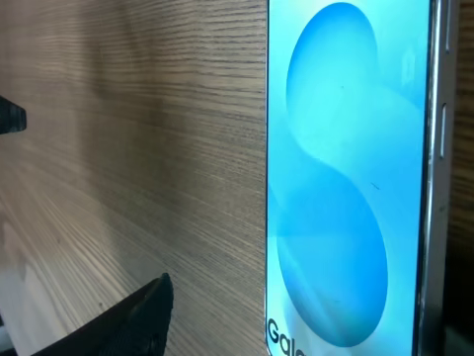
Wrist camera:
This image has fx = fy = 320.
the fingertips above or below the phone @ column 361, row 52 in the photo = Below.
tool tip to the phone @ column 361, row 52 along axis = 0.8cm.
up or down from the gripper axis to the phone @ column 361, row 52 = Up.
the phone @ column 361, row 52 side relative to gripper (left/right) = Right.
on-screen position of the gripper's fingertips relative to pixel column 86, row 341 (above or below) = Above.
